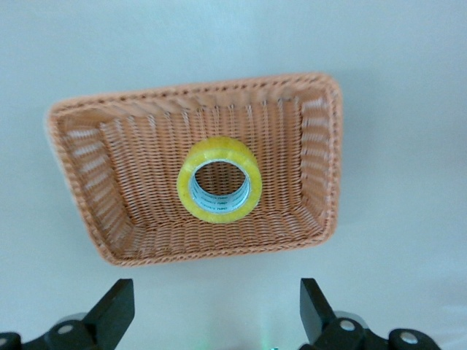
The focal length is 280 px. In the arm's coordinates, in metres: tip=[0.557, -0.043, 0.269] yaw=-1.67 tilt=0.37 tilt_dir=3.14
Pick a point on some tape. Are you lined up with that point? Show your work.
Tape: pixel (211, 208)
Going straight down, the gripper lands at: (220, 154)
Gap right in the image ≈ -0.015 m
Gap up in the image ≈ -0.082 m
Image right, in the arm's axes = (cos(yaw), sin(yaw)) = (cos(-1.67), sin(-1.67)) = (-0.099, -0.995)
Image up, in the arm's axes = (-sin(yaw), cos(yaw)) = (0.995, -0.099)
Move = gap right × image right + gap up × image up = -0.015 × (-0.099, -0.995) + (-0.082) × (0.995, -0.099) = (-0.080, 0.023) m
Target = tip + move = (0.557, -0.043) + (-0.080, 0.023) = (0.477, -0.020) m
Length of the move = √((-0.080)² + 0.023²) = 0.083 m
Lined up (within 0.02 m)? 0.083 ≥ 0.02, so no
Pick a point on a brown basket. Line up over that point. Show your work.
Brown basket: pixel (124, 144)
Going straight down, the gripper lands at: (220, 154)
Gap right in the image ≈ -0.133 m
Gap up in the image ≈ 0.002 m
Image right, in the arm's axes = (cos(yaw), sin(yaw)) = (cos(-1.67), sin(-1.67)) = (-0.099, -0.995)
Image up, in the arm's axes = (-sin(yaw), cos(yaw)) = (0.995, -0.099)
Move = gap right × image right + gap up × image up = -0.133 × (-0.099, -0.995) + 0.002 × (0.995, -0.099) = (0.015, 0.132) m
Target = tip + move = (0.557, -0.043) + (0.015, 0.132) = (0.572, 0.089) m
Length of the move = √(0.015² + 0.132²) = 0.133 m
Lined up to begin with (within 0.02 m)? 0.133 ≥ 0.02, so no
